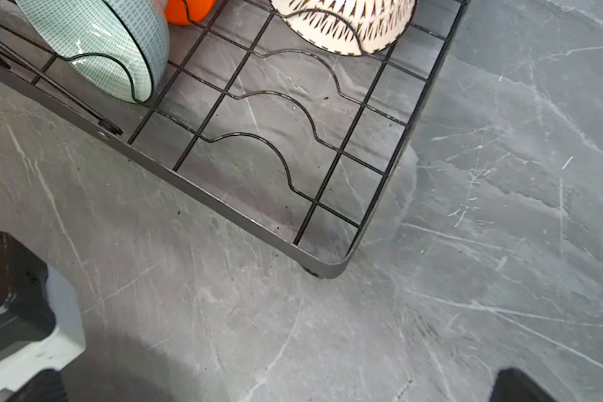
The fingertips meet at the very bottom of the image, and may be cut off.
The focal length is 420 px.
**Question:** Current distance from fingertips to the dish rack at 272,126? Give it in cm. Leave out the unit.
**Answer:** 22.2

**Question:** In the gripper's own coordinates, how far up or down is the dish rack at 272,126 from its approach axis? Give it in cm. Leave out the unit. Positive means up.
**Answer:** -3.4

